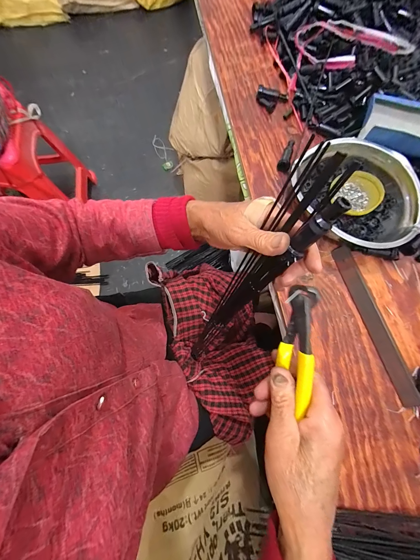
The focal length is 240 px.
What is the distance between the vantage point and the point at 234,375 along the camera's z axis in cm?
58.5

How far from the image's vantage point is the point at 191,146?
968 millimetres

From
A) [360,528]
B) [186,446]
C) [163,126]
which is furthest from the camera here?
[163,126]

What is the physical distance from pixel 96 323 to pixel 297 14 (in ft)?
2.54

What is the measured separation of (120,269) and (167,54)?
166.2cm

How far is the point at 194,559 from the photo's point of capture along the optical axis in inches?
23.04

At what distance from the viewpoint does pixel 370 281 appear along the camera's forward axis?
0.43m

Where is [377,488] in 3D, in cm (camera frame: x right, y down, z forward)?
(24.4, 30.4, 35.7)

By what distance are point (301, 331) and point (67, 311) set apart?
0.688 feet

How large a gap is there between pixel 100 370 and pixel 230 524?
1.711 ft

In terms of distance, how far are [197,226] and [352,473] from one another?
16.51 inches

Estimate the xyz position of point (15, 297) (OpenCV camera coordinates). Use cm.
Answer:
(-14.4, 1.3, 18.1)

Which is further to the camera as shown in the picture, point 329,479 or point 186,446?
point 186,446

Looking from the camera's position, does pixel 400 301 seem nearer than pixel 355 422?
No

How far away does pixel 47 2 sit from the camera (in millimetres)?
1717

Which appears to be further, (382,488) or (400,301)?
(400,301)

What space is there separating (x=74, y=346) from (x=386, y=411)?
1.472 ft

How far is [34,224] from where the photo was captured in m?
0.26

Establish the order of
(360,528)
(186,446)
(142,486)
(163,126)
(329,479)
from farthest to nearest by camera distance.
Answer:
(163,126), (186,446), (360,528), (142,486), (329,479)

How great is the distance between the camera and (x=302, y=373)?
22.0 cm

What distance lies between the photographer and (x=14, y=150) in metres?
0.88

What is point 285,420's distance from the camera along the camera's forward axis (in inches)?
8.24

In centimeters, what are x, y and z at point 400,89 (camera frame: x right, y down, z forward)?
(36.3, -36.5, 46.7)
